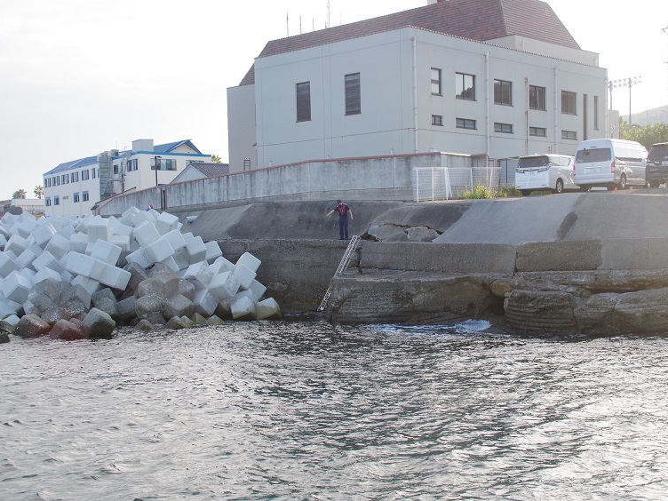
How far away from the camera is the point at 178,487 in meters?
7.12

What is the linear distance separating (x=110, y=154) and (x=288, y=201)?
52.3 m

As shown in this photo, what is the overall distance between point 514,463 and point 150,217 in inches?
723

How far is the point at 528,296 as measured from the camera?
48.1 feet

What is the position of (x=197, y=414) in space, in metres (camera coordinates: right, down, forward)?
(-1.78, 2.14, 9.69)

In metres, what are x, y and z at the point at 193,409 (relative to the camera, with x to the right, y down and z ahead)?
(-1.88, 2.13, 9.91)

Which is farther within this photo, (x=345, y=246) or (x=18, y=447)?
(x=345, y=246)

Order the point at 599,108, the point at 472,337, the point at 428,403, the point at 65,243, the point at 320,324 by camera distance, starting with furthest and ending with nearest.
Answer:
the point at 599,108, the point at 65,243, the point at 320,324, the point at 472,337, the point at 428,403

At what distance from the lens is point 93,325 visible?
16.2 metres

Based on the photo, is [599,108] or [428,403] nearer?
[428,403]

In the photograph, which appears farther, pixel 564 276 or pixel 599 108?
pixel 599 108

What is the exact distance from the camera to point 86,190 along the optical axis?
7625 centimetres

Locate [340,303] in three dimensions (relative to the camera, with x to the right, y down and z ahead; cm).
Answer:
(15, 122, 1722)

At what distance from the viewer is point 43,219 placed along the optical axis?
26978mm

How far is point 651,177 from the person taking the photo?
24.9 metres

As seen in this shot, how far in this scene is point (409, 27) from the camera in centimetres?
2952

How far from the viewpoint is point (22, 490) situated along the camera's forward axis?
7.12m

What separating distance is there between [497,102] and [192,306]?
21029mm

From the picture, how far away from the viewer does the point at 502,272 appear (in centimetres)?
1572

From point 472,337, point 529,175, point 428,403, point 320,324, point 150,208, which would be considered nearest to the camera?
point 428,403

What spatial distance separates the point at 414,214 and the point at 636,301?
7840 millimetres

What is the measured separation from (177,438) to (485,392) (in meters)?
4.16

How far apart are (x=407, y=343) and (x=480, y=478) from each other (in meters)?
6.94
